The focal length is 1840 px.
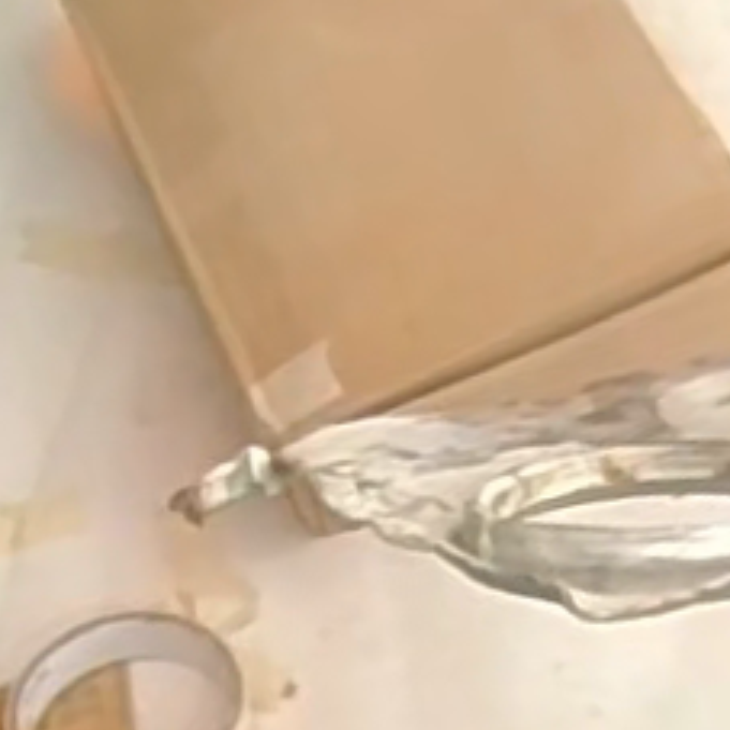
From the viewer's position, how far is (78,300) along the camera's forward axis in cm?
79.9

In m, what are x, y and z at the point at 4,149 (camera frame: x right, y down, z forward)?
(-0.161, -0.097, 0.844)

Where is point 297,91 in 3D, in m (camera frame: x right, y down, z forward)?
(-0.026, -0.106, 0.722)

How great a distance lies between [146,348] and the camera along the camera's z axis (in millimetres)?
783

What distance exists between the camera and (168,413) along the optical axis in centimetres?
76.5

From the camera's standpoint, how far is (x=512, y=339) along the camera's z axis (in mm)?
674

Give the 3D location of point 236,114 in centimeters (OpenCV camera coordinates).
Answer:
(-5.0, -9.7, 72.2)

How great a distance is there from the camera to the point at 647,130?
69.8 cm

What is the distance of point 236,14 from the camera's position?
0.740 meters

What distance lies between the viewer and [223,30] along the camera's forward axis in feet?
2.423

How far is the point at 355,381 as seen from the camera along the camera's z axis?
0.673m

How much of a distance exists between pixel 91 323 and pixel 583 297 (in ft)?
0.750

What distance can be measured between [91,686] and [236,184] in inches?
7.76

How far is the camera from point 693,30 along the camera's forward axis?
33.45 inches
